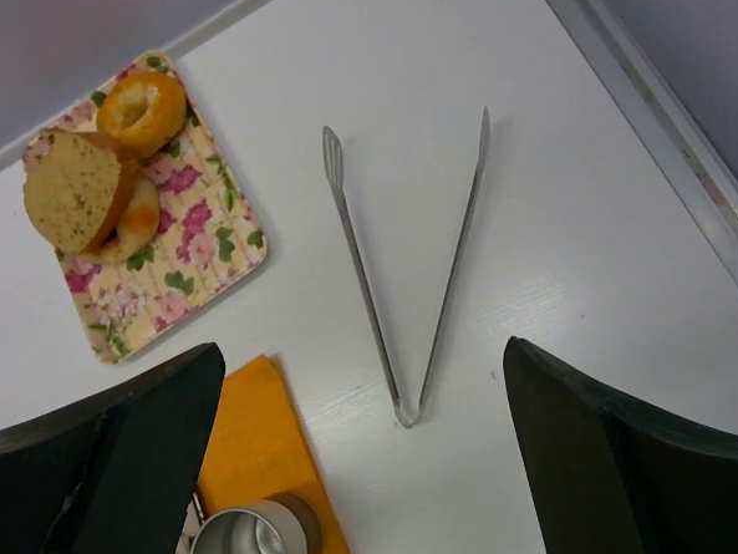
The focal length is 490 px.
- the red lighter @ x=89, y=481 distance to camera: Red lighter not found
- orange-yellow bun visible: YES
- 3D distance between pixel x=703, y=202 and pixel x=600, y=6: 7.9 inches
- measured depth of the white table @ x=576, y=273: 15.5 inches
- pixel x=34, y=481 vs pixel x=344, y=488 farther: Pixel x=344, y=488
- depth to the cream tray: 19.1 inches
